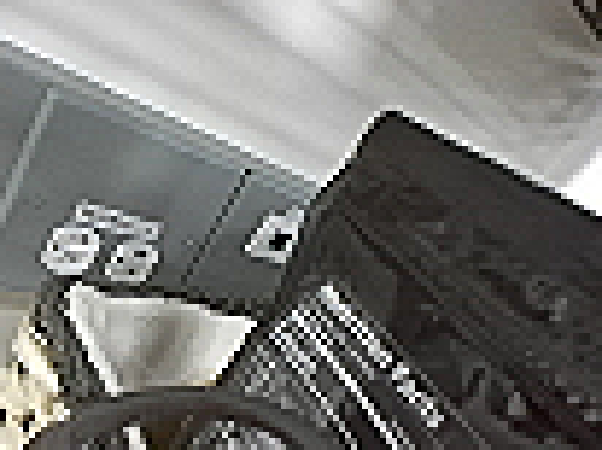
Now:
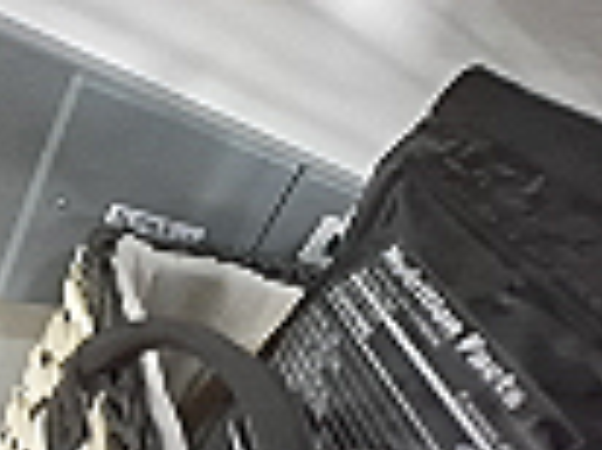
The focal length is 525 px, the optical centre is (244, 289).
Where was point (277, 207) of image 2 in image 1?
[224, 207]
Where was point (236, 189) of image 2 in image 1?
[191, 190]
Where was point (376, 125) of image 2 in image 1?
[318, 134]
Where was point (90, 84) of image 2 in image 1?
[62, 97]
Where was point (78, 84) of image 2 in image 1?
[53, 98]
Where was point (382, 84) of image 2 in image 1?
[324, 97]
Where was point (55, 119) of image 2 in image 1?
[31, 128]
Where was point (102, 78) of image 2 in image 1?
[72, 91]
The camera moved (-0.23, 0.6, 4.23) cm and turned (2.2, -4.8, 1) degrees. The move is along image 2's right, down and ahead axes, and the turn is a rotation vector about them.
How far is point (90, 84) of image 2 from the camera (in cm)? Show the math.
In image 1: (62, 97)
Lens distortion: small
Corrected for the turn = (62, 97) rotated by (-2.2, 4.8, -1) degrees = (109, 127)
Disparity in y = 127 - 84 = 43 px
Pixels from centre = 127 - 289 = -162 px
Depth = (focal length · move down - pixels from centre · move ahead) / disparity = (525 · 0.6 - (-162) · 4.23) / 43 = (315 - (-685.26)) / 43 = 1000.26 / 43 = 23.3 cm
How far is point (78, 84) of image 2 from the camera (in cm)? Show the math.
In image 1: (53, 98)
Lens distortion: small
Corrected for the turn = (53, 98) rotated by (-2.2, 4.8, -1) degrees = (101, 128)
Disparity in y = 128 - 84 = 44 px
Pixels from centre = 128 - 289 = -161 px
Depth = (focal length · move down - pixels from centre · move ahead) / disparity = (525 · 0.6 - (-161) · 4.23) / 44 = (315 - (-681.03)) / 44 = 996.03 / 44 = 22.6 cm
